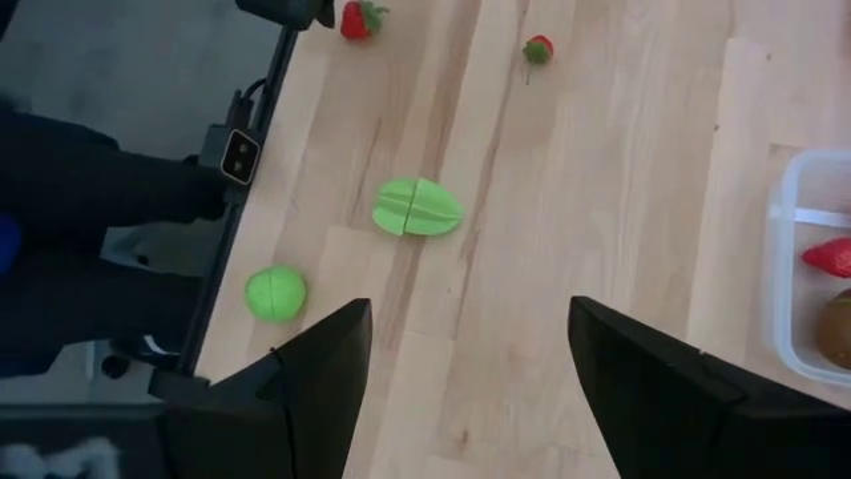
How far forward must the end effector still travel before its fingertips draw level with the strawberry at x=364, y=19? Answer in a sentence.
=> The forward offset of the strawberry at x=364, y=19 from the gripper's fingertips along the approach axis is 37.3cm.
How far from the tips of my gripper is the brown oval fruit at x=834, y=318? Answer in a sentence.
=> Distance from the claw tips to the brown oval fruit at x=834, y=318 is estimated at 36.1cm.
to point at the strawberry at x=364, y=19 how must the gripper move in left right and up down
Answer in a sentence.
=> In its own frame, the gripper should go toward the strawberry at x=364, y=19 by 7.0cm left and 11.3cm up.
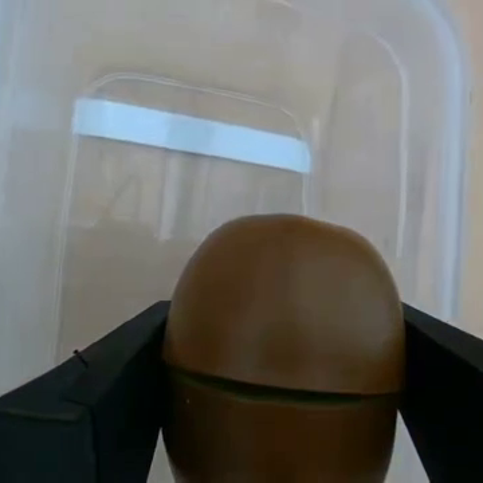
How far from the tips of my gripper is the smooth brown oval toy at x=283, y=342? Answer in a sentence.
=> Distance from the claw tips to the smooth brown oval toy at x=283, y=342 is estimated at 3.3cm.
